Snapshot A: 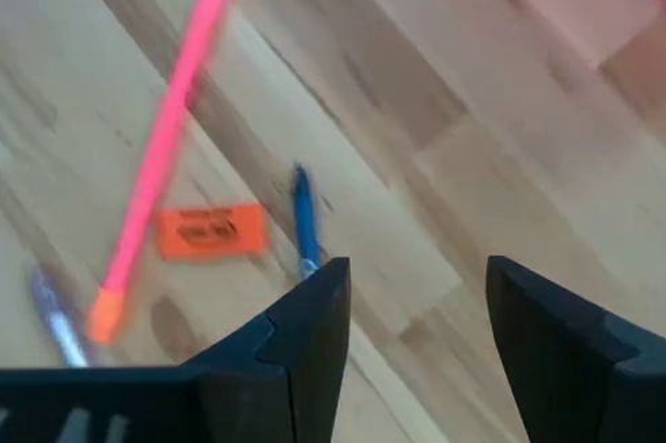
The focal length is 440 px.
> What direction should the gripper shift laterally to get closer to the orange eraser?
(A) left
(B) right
(A) left
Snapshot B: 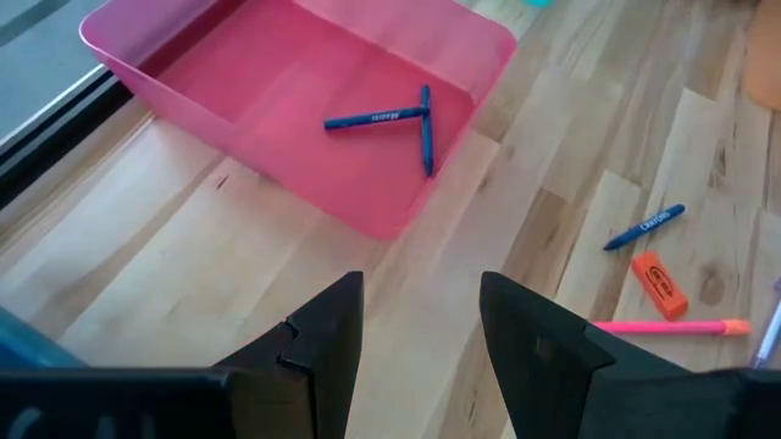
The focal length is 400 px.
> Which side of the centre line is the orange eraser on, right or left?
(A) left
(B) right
(B) right
